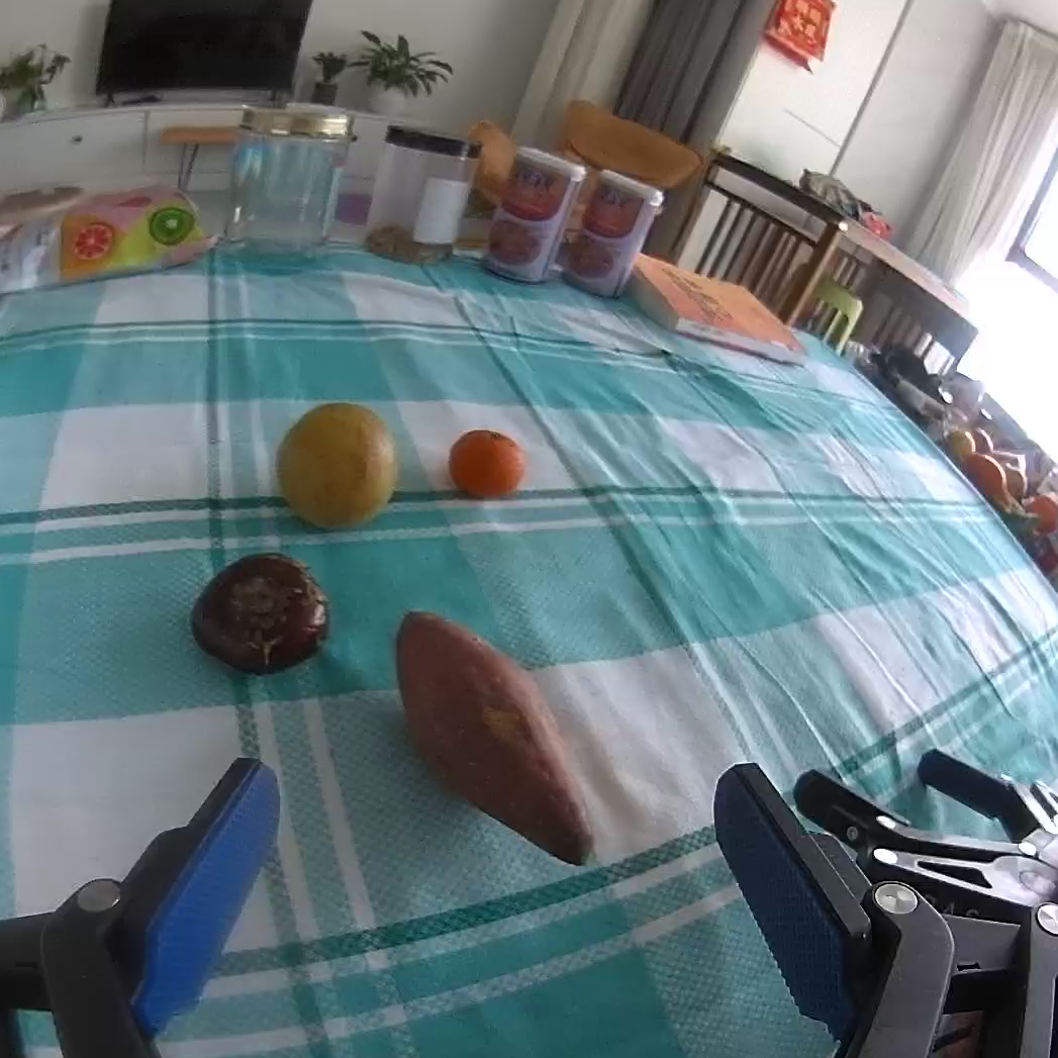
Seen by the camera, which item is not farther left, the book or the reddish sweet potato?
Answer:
the book
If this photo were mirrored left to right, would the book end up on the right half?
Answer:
no
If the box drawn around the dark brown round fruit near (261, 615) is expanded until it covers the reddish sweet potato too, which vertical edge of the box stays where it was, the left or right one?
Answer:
left
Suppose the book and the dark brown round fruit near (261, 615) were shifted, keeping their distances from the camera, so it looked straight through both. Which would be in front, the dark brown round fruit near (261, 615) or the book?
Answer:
the dark brown round fruit
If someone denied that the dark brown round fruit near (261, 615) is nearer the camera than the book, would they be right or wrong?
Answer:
wrong
